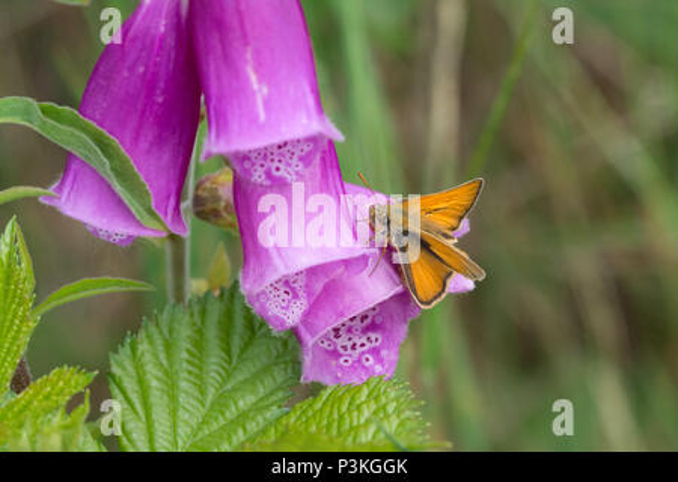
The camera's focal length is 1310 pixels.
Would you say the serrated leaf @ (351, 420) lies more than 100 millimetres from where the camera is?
Yes.
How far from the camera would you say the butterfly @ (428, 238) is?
245 millimetres.
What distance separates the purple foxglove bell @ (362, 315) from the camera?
245 millimetres.
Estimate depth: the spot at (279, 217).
234 millimetres.
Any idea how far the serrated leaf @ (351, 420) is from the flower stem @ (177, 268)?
62 millimetres.
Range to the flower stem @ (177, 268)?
261 millimetres.
